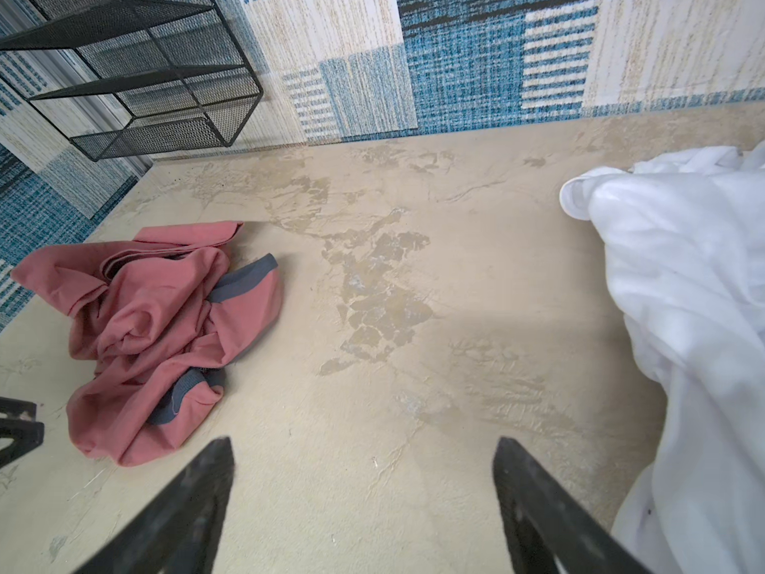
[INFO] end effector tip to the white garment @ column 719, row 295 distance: 20.5 cm
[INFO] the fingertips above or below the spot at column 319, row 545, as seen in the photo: above
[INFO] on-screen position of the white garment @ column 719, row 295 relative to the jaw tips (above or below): above
